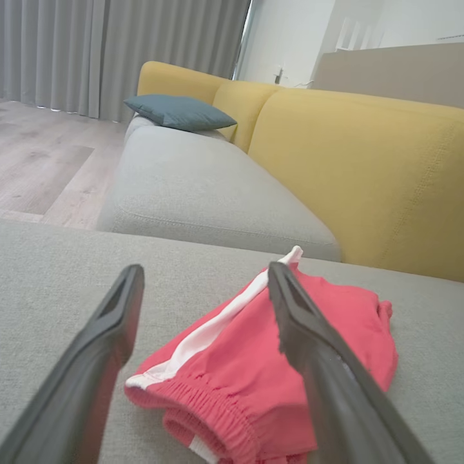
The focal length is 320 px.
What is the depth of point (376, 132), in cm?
75.7
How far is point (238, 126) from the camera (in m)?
1.816
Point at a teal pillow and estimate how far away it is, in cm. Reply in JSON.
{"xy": [182, 113], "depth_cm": 162.5}
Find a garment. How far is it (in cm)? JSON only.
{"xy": [219, 377], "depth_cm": 19.3}
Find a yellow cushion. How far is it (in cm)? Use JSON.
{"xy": [405, 169], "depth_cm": 65.3}
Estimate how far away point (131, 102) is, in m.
1.784
